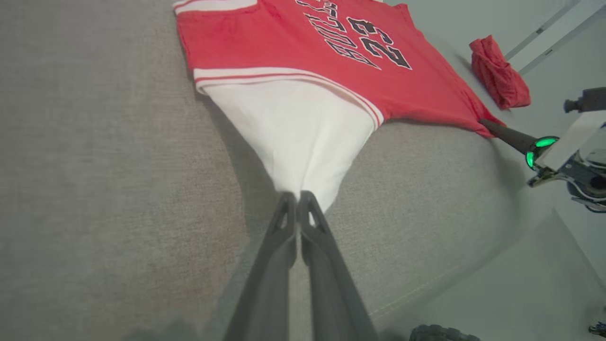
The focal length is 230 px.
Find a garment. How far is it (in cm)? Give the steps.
Position in the image: (495, 72)
Endpoints: (473, 41), (520, 106)
Apparent size = √((520 − 473)² + (106 − 41)²) = 80 px
Real size ≈ 16.0 cm
Distance = focal length × real size / apparent size = 230 × 16.0 / 80 = 46.0 cm
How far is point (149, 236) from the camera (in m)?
0.11
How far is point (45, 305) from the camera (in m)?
0.09
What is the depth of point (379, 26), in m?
0.34
